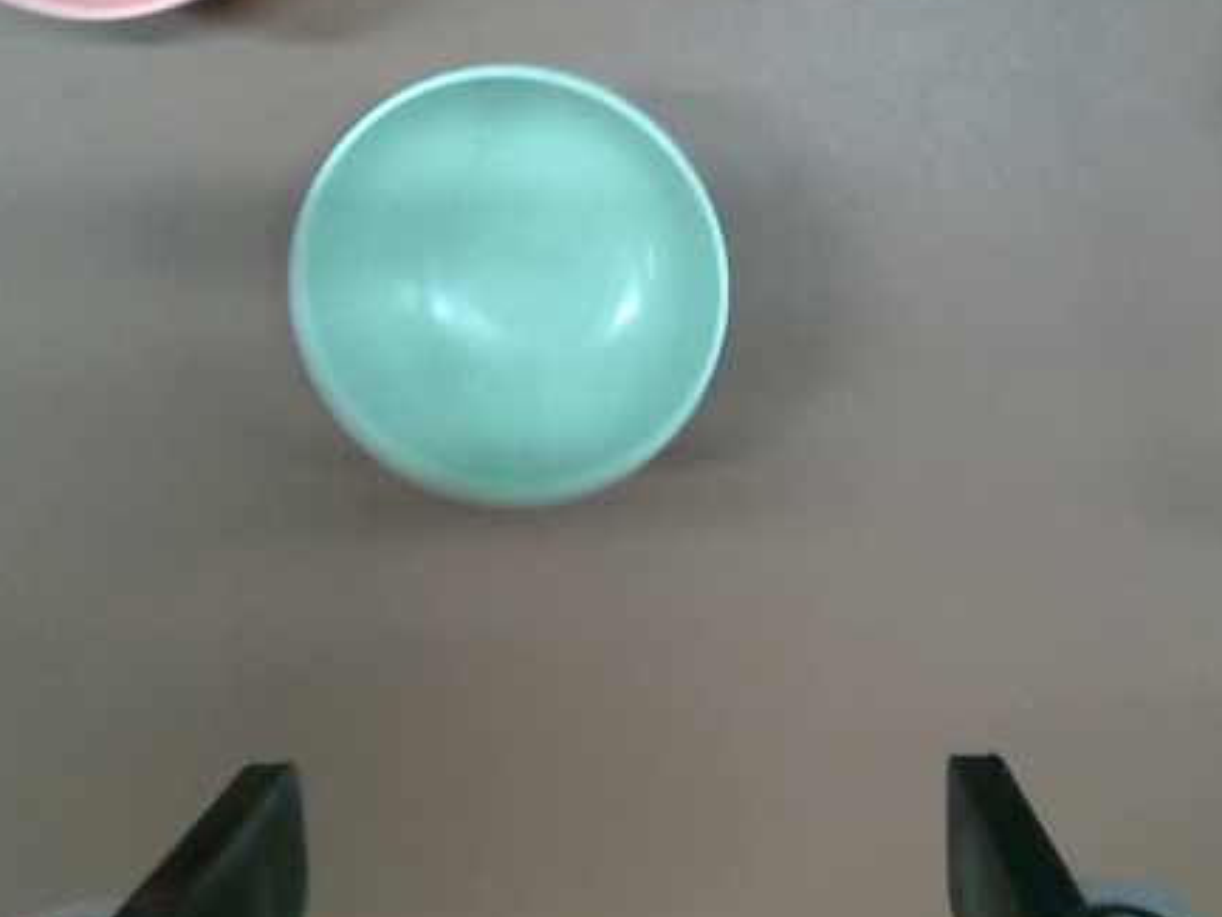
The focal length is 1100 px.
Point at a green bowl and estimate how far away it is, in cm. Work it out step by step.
Position in the image: (509, 244)
Endpoints: (292, 284), (726, 284)
Size in the image = 726 - 292 = 434 px
Actual size ≈ 13.9 cm
Distance from the camera = focal length · actual size / size in the image = 1100 · 13.9 / 434 = 35.2 cm
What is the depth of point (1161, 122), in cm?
37.8
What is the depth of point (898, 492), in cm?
40.8
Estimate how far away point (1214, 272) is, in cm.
38.9
